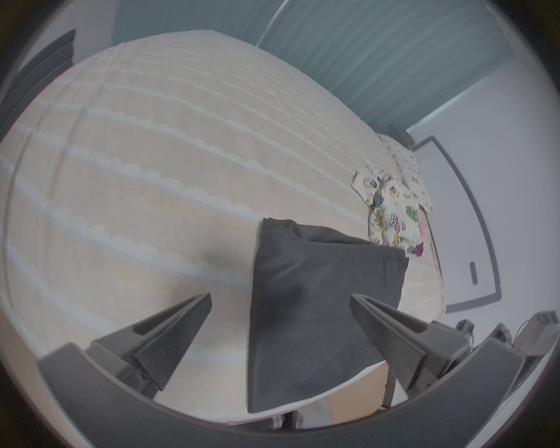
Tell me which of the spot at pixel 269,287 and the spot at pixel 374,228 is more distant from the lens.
The spot at pixel 374,228
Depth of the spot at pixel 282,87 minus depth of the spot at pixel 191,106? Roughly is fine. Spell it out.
Twenty-one centimetres
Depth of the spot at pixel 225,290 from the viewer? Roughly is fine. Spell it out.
Fourteen centimetres
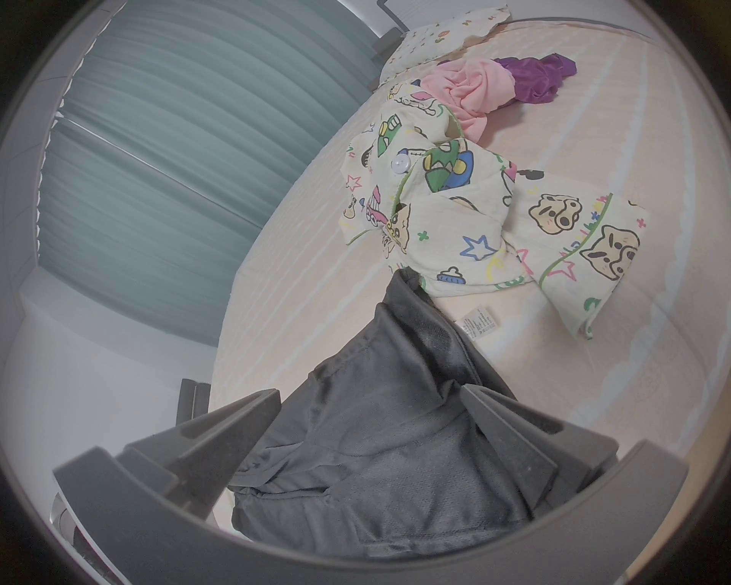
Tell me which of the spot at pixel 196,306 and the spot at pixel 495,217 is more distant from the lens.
The spot at pixel 196,306
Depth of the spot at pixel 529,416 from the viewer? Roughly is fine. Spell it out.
Five centimetres
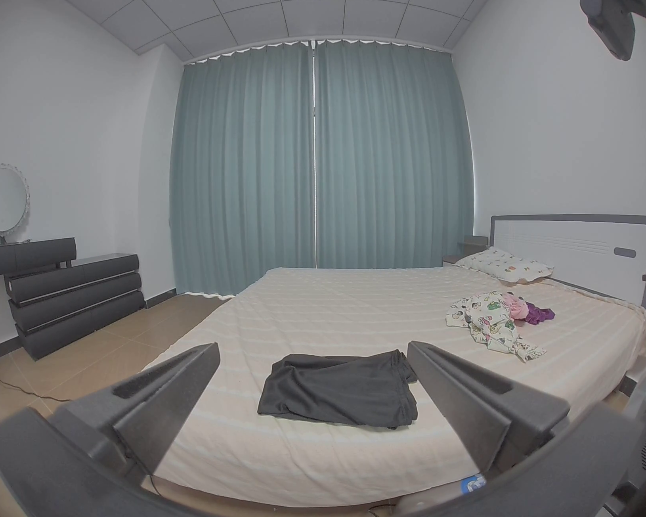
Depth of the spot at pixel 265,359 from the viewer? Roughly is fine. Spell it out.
Fifty-one centimetres
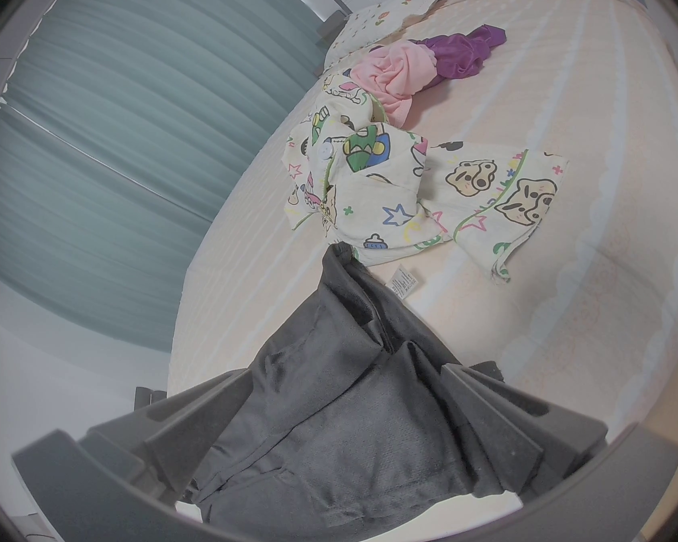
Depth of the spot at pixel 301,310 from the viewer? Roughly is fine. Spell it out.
Twenty-two centimetres
